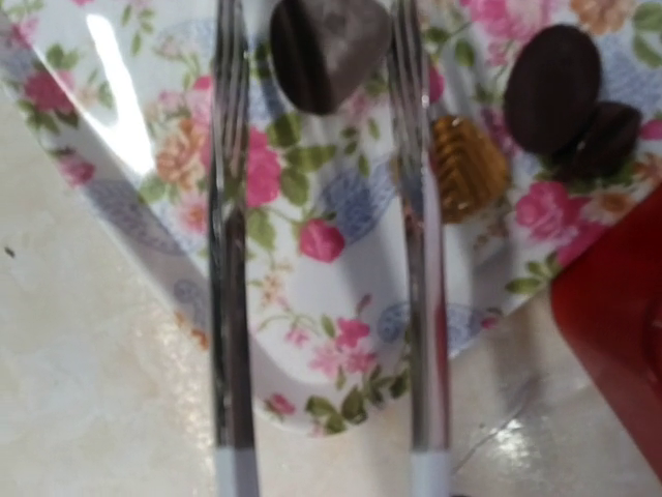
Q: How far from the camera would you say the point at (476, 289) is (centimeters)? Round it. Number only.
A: 15
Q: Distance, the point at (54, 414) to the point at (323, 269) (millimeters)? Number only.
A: 103
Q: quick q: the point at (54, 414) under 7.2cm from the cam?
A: no
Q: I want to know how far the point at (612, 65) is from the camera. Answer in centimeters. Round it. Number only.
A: 14
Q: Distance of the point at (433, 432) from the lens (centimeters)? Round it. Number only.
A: 8
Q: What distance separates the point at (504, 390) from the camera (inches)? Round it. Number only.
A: 6
